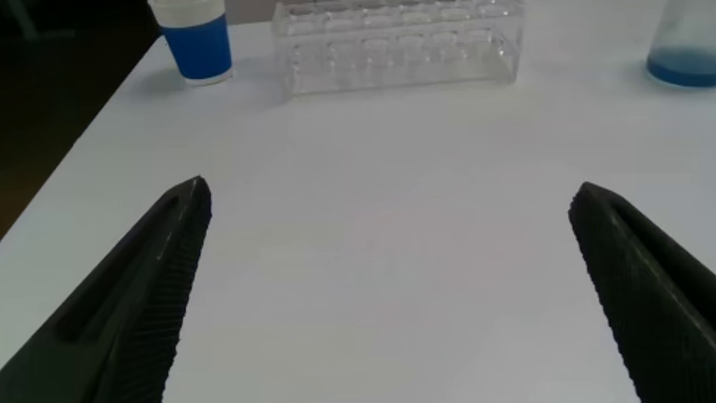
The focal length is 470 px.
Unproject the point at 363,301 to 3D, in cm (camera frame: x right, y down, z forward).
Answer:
(0.3, 6.0, 28.2)

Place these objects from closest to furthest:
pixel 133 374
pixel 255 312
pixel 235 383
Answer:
pixel 133 374, pixel 235 383, pixel 255 312

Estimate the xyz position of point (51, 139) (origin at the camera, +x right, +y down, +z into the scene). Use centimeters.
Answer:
(-132.6, -26.7, 201.1)

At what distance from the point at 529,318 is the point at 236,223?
0.207 metres

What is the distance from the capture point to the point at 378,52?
0.466m

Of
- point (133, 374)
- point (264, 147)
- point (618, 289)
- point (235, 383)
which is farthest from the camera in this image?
point (264, 147)

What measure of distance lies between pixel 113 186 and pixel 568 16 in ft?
1.835

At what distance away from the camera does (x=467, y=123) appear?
42.7 centimetres

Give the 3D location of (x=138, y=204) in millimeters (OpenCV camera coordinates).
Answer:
(-174, 2, 370)

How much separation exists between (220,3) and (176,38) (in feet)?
0.192

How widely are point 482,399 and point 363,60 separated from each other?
1.116 feet

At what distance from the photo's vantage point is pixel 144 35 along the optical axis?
112.87 inches

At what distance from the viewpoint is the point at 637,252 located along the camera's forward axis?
9.1cm

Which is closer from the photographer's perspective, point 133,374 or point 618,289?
point 133,374

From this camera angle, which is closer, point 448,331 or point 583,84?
point 448,331

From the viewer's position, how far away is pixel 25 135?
6.762 feet

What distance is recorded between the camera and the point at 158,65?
0.580 meters

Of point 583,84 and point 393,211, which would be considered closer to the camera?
point 393,211

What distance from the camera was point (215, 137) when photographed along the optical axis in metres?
0.440

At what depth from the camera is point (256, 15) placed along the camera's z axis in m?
1.310

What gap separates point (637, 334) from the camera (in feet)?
0.292

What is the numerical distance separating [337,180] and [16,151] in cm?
213.8

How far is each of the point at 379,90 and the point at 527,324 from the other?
29.7 centimetres
